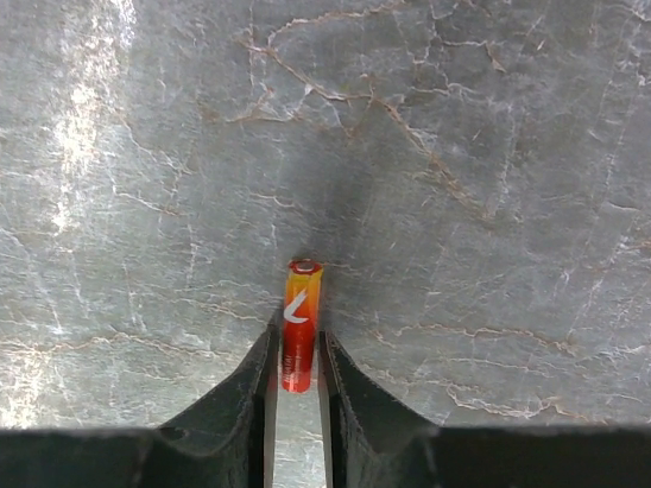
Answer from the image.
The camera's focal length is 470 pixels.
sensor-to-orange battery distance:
13.4 cm
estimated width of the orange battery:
1.0 cm
